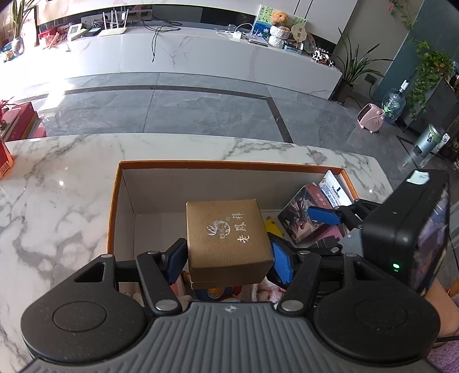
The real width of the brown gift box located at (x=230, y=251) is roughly 0.053m.
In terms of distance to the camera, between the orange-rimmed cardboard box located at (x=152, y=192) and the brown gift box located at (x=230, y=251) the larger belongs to the orange-rimmed cardboard box.
